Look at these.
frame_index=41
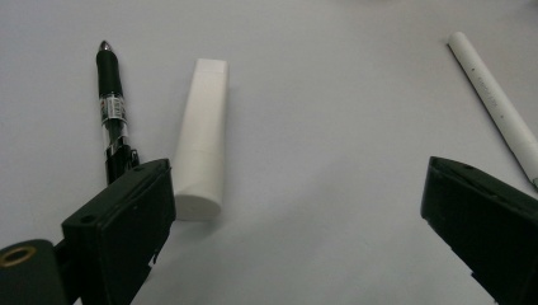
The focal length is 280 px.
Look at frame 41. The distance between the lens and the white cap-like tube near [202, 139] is 125 millimeters.
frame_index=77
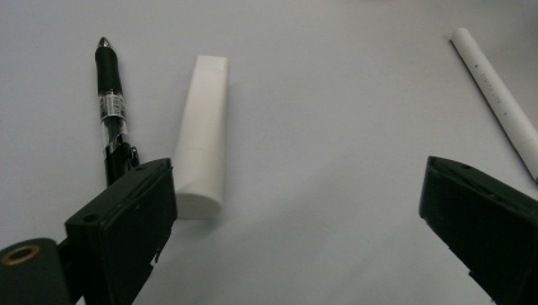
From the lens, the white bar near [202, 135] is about 124 millimeters away.
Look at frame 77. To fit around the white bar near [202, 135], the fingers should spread 20 millimeters.
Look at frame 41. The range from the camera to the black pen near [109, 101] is 144 millimeters.
